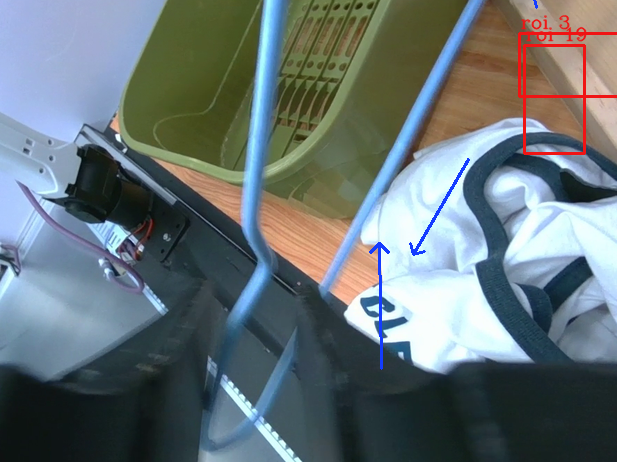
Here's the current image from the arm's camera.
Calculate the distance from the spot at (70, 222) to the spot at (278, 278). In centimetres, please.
That's roughly 47.0 centimeters.
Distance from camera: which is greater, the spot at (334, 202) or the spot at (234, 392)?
I think the spot at (234, 392).
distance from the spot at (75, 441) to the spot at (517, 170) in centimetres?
About 32.5 centimeters, straight-line.
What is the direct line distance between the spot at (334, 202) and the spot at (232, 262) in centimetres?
About 18.3 centimeters, straight-line.
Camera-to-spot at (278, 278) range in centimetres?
Maybe 49.4 centimeters.
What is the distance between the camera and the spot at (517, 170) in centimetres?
The spot at (517, 170) sits about 31.5 centimeters away.
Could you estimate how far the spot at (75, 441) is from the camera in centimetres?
Estimated at 3.9 centimeters.
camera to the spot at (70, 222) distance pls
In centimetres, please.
Its depth is about 75.0 centimeters.
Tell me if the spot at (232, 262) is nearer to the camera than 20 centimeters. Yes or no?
no
